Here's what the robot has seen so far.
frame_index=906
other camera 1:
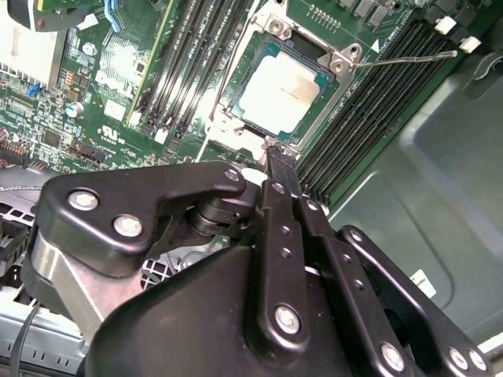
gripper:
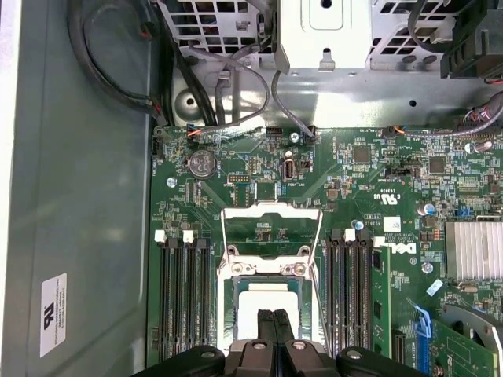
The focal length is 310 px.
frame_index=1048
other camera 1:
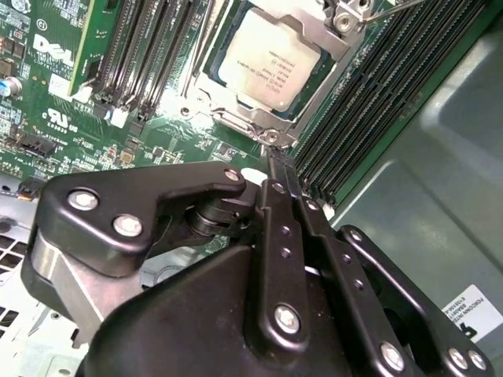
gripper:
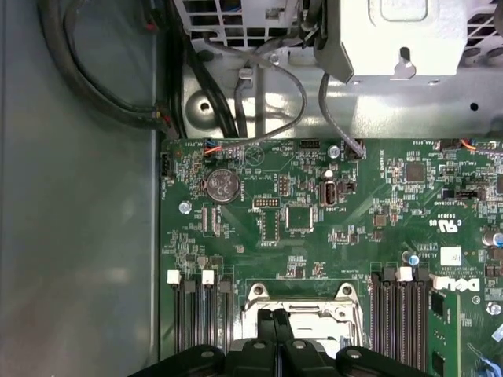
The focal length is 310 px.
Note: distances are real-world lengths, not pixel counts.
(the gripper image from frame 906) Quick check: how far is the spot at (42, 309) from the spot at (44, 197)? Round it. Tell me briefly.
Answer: Around 4 cm.
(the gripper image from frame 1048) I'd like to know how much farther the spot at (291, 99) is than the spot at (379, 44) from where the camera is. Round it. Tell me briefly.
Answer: The gap is 10 cm.
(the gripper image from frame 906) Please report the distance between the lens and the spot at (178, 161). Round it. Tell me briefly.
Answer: 24 cm from the camera.
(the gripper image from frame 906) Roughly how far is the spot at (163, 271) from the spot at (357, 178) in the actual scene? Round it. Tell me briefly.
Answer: About 16 cm.
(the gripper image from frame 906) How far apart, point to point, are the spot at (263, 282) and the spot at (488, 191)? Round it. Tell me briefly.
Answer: I get 19 cm.
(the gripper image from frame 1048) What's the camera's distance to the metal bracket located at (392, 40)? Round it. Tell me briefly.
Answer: Roughly 12 cm.
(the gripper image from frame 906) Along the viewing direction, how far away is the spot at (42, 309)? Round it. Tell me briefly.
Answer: I'd say 12 cm.
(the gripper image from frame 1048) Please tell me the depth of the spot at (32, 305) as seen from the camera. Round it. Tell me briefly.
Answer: Its depth is about 9 cm.
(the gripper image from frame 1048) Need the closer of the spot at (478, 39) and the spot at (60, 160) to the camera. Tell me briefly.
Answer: The spot at (60, 160) sits closer.
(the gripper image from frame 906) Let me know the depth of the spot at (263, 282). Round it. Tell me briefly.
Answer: Around 23 cm.
